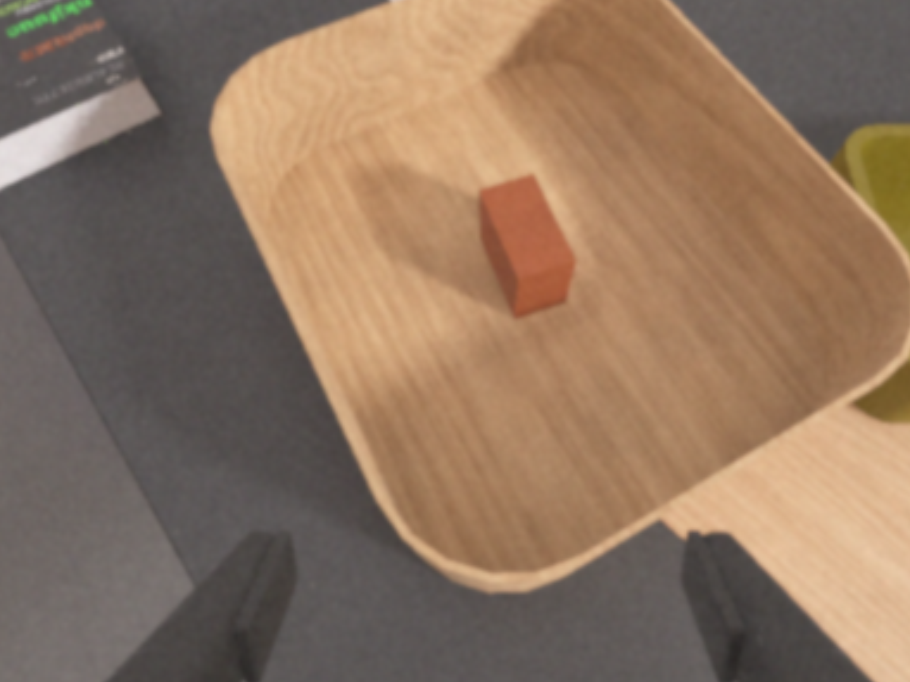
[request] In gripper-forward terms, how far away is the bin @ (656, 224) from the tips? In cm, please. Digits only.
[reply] 28.8
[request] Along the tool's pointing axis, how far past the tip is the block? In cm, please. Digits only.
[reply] 22.2
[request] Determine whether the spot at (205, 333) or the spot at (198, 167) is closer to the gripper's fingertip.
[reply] spot at (205, 333)
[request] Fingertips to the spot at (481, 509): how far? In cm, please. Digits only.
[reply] 20.5
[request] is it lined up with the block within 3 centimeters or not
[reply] Yes
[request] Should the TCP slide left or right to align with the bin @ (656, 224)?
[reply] right
